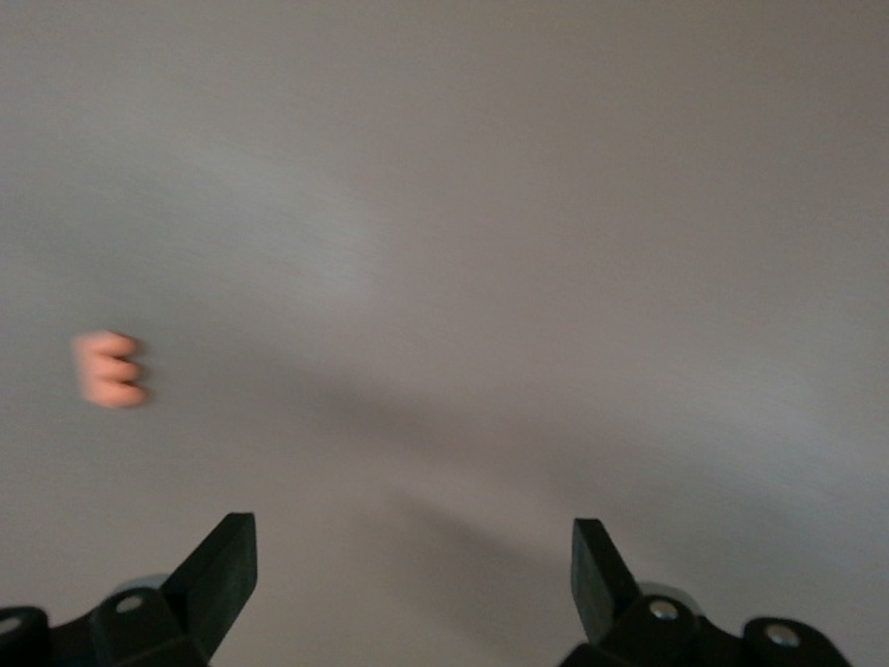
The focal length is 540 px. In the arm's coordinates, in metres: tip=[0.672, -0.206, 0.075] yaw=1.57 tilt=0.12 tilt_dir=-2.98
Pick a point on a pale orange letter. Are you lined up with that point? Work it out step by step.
Pale orange letter: at (110, 368)
Where the gripper would land: (430, 483)
Gap right in the image ≈ -0.146 m
Gap up in the image ≈ 0.054 m
Image right, in the arm's axes = (cos(yaw), sin(yaw)) = (cos(1.57), sin(1.57)) = (0.001, 1.000)
Image up, in the arm's axes = (-sin(yaw), cos(yaw)) = (-1.000, 0.001)
Move = gap right × image right + gap up × image up = -0.146 × (0.001, 1.000) + 0.054 × (-1.000, 0.001) = (-0.054, -0.146) m
New position = tip + move = (0.672, -0.206) + (-0.054, -0.146) = (0.618, -0.352) m
Distance to move = √((-0.054)² + (-0.146)²) = 0.156 m
Lined up (within 0.02 m)? 0.156 ≥ 0.02, so no
